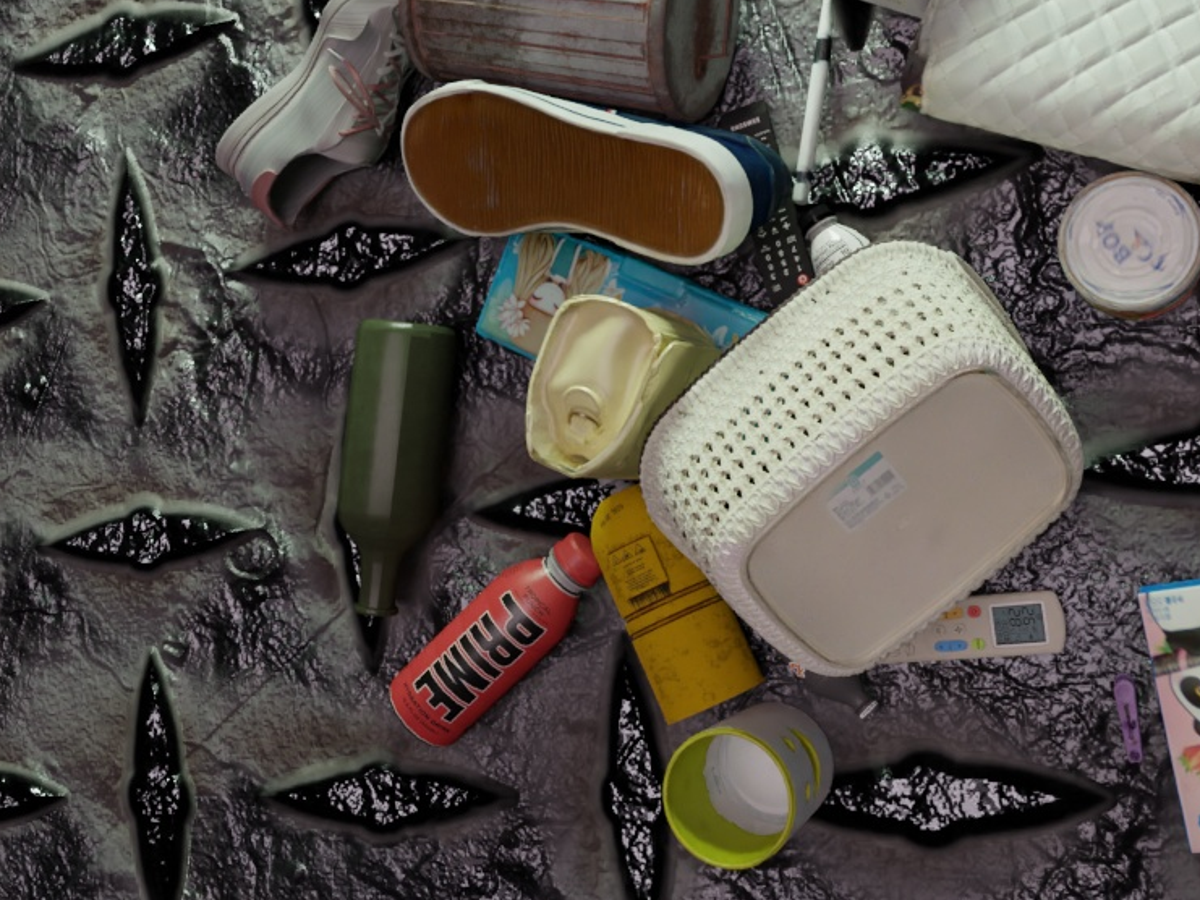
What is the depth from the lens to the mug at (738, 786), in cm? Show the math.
Edges: (663, 786), (831, 786)
Real size across the view ≈ 10.5 cm
Size in the image = 831 - 663 = 168 px
Focal length ≈ 1490 px
Distance = focal length × real size / size in the image = 1490 × 10.5 / 168 = 93.1 cm
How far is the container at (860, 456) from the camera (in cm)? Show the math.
Edges: (714, 585), (1018, 332)
Real size across the view ≈ 22.9 cm
Size in the image = √((1018 - 714)² + (585 - 332)²) = 396 px
Distance = focal length × real size / size in the image = 1490 × 22.9 / 396 = 86.2 cm
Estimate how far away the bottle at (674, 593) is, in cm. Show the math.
Edges: (621, 488), (717, 706)
Real size across the view ≈ 15.7 cm
Size in the image = √((717 - 621)² + (706 - 488)²) = 238 px
Distance = focal length × real size / size in the image = 1490 × 15.7 / 238 = 98.3 cm
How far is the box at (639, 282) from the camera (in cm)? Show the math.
Edges: (502, 250), (750, 331)
Real size across the view ≈ 17.8 cm
Size in the image = √((750 - 502)² + (331 - 250)²) = 261 px
Distance = focal length × real size / size in the image = 1490 × 17.8 / 261 = 101.6 cm
